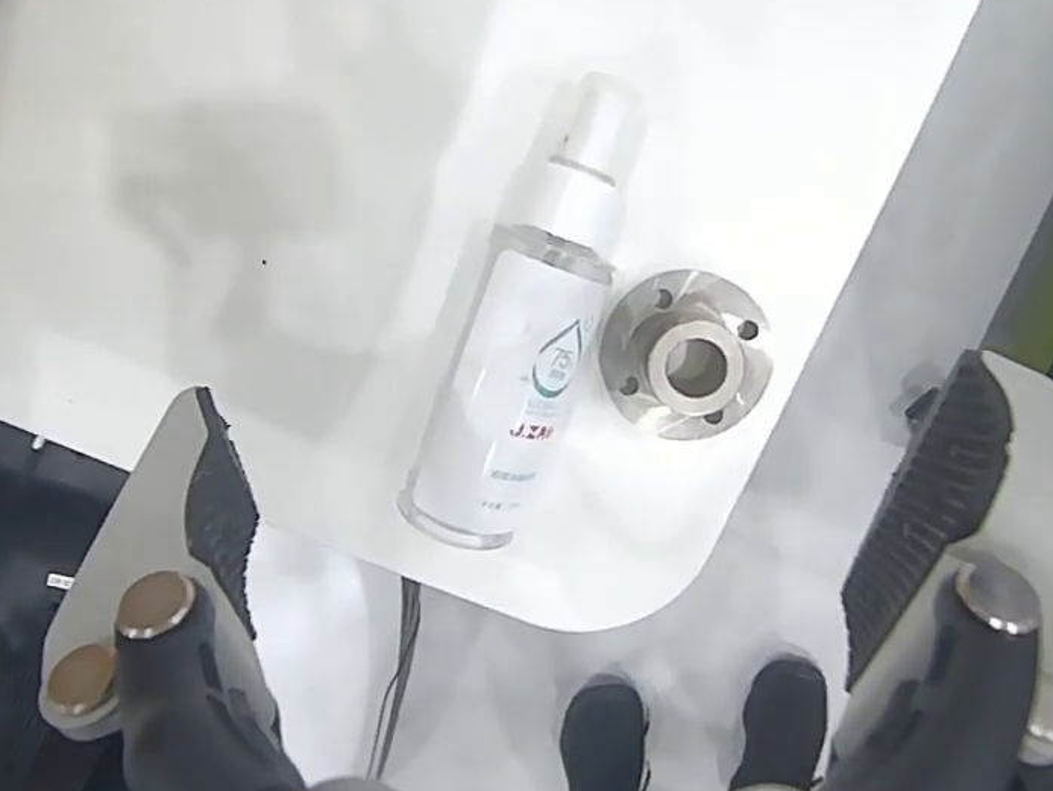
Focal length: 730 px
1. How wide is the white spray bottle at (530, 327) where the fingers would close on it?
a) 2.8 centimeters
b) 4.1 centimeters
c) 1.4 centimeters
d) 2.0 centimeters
b) 4.1 centimeters
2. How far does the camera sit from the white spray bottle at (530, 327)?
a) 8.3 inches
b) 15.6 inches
a) 8.3 inches
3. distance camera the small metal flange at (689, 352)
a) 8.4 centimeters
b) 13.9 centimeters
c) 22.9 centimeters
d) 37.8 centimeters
c) 22.9 centimeters
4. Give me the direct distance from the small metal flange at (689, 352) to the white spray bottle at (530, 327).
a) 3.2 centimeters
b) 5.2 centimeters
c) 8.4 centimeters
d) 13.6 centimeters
b) 5.2 centimeters
